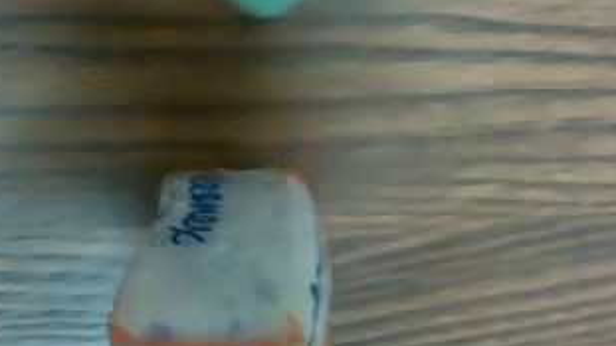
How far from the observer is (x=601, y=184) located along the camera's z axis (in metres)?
0.137

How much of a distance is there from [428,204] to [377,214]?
1.0 centimetres

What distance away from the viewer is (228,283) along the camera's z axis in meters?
0.080

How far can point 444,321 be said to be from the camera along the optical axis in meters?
0.140

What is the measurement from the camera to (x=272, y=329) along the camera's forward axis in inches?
2.99

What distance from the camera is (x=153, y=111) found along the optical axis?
0.368 ft

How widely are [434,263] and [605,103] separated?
4.5cm

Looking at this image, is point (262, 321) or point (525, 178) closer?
point (262, 321)

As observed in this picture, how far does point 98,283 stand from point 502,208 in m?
0.081

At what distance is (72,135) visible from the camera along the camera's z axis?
0.362ft

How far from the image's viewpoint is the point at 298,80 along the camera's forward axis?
11.6cm

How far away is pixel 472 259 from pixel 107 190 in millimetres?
75

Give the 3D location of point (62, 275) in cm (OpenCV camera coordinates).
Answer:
(-4.7, 2.0, 11.8)

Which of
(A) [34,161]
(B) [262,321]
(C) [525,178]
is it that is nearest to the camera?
(B) [262,321]

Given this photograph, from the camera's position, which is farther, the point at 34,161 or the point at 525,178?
the point at 525,178

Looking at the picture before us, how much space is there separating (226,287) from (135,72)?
4.8 centimetres

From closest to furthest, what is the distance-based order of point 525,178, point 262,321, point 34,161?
1. point 262,321
2. point 34,161
3. point 525,178

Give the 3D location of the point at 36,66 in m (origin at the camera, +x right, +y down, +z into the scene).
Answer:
(-0.046, -0.018, 0.105)

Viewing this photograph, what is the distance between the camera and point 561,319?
0.146 meters

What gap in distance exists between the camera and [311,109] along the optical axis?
0.119m

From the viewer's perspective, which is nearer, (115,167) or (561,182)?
(115,167)

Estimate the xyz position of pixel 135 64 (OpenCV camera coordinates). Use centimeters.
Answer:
(-3.0, -1.9, 10.9)

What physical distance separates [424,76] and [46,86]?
68 millimetres
